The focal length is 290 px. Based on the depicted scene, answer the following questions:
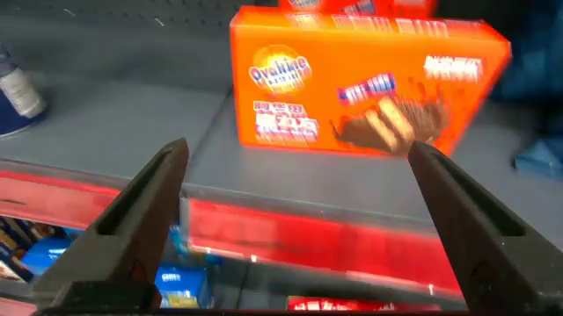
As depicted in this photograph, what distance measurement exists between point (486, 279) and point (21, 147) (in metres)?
0.316

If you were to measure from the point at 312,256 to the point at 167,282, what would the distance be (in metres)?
0.328

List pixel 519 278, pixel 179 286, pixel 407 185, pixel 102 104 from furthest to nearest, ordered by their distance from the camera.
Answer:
pixel 179 286 → pixel 102 104 → pixel 407 185 → pixel 519 278

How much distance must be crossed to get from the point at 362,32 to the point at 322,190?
11.0cm

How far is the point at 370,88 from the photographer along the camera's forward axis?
20.6cm

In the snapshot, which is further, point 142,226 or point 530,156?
point 530,156

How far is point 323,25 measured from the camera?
0.189 meters

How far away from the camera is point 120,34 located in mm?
409

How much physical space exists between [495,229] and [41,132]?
0.322m

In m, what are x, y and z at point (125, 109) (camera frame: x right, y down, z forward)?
(-0.152, -0.048, 0.282)

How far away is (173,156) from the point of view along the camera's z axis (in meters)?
0.106

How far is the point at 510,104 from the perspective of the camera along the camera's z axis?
0.309 meters

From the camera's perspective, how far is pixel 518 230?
77 mm

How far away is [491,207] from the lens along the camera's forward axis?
84 millimetres

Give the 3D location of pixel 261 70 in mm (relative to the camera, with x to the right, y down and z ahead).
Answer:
(-13, -62, 204)

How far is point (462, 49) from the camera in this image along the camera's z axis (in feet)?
0.599

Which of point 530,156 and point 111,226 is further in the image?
point 530,156

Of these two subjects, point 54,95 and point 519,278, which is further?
point 54,95

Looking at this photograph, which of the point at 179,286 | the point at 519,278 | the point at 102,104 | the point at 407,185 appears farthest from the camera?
the point at 179,286

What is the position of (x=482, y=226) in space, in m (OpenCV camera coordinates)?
(0.054, 0.018, 0.078)

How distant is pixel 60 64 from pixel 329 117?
333 millimetres

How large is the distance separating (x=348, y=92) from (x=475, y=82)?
8.4 cm

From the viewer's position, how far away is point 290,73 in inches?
8.01
